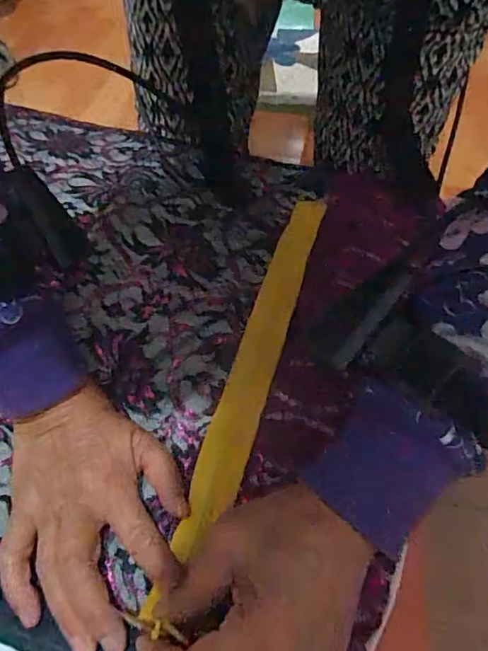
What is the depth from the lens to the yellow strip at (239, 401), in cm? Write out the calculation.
Edges: (303, 200), (186, 560)
True size parallel to the image plane ≈ 26.9 cm
Size in the image = √((303 - 186)² + (560 - 200)²) = 379 px
Focal length ≈ 510 px
Depth = focal length × true size / size in the image = 510 × 26.9 / 379 = 36.2 cm
